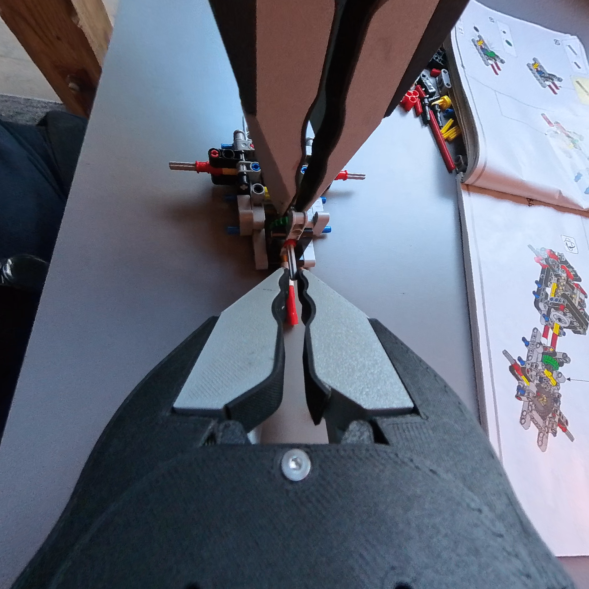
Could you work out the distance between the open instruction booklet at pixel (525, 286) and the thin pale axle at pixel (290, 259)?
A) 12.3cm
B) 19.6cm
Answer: B) 19.6cm
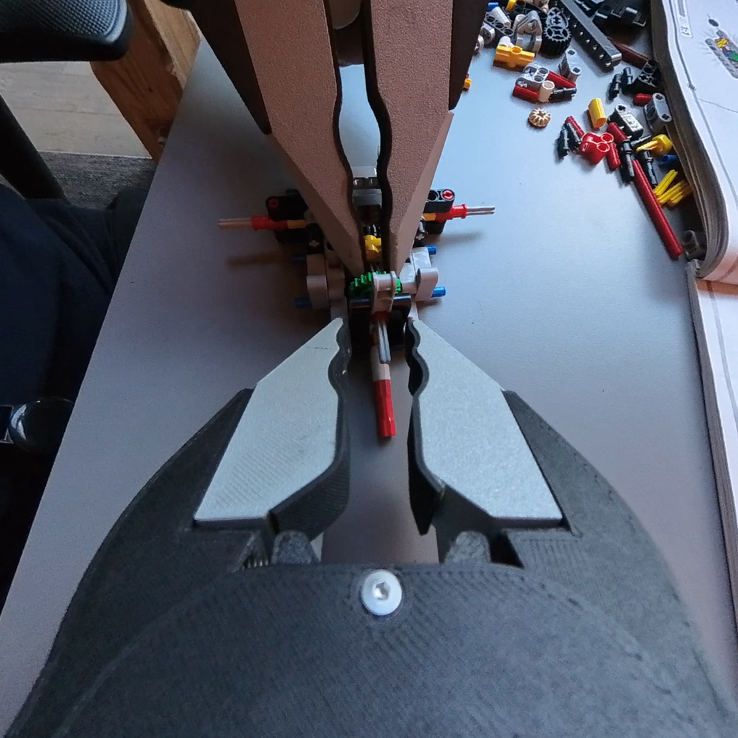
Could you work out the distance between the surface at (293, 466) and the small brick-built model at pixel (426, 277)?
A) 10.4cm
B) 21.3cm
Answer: A) 10.4cm
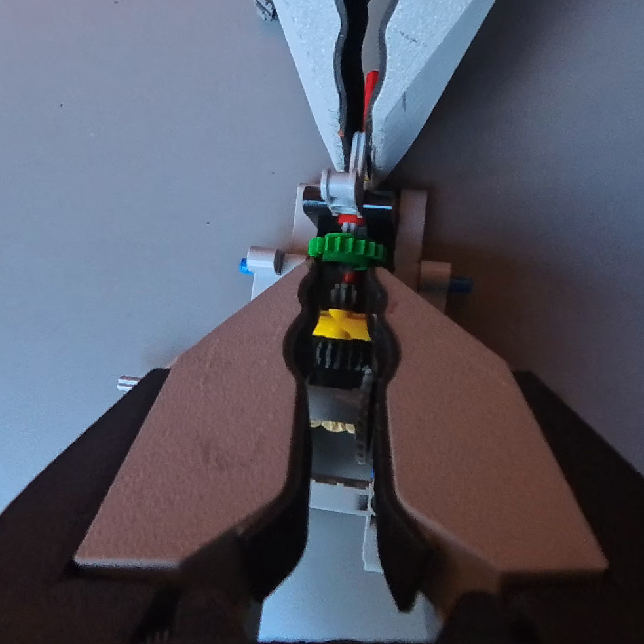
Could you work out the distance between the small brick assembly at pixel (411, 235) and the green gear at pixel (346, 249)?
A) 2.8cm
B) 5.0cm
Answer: A) 2.8cm
